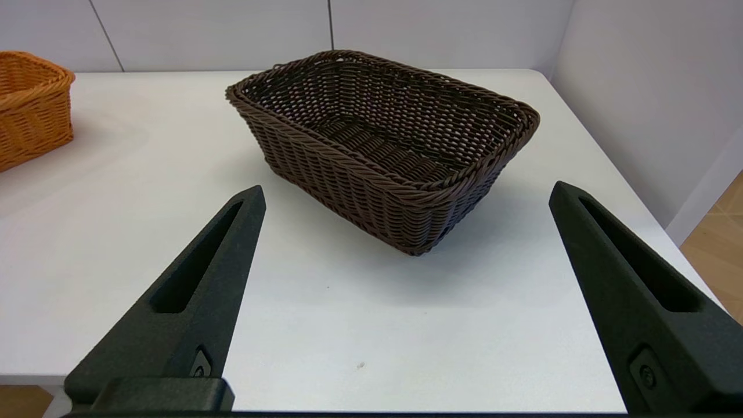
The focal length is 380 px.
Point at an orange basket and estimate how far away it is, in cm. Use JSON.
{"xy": [32, 104], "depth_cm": 51.3}
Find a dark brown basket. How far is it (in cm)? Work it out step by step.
Pixel: (383, 146)
Edge pixels: (327, 207), (406, 65)
Apparent size = √((406 − 327)² + (207 − 65)²) = 162 px
Physical size ≈ 21.2 cm
Distance from the camera = focal length × physical size ÷ apparent size = 380 × 21.2 ÷ 162 = 49.7 cm
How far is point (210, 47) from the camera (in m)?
0.735
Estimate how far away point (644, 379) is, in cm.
8.0
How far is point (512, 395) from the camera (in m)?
0.289
